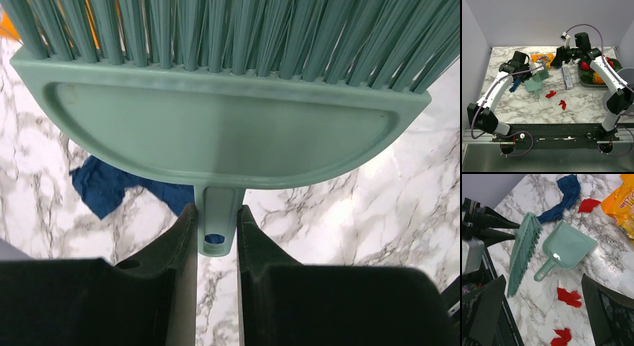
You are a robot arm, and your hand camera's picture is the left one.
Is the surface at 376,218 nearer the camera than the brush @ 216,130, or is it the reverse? the brush @ 216,130
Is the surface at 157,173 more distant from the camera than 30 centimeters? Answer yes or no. no
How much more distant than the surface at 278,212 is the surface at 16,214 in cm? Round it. roughly 13 centimeters
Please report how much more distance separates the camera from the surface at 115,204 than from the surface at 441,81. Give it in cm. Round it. roughly 13 centimeters
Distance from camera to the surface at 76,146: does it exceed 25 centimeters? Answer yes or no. yes
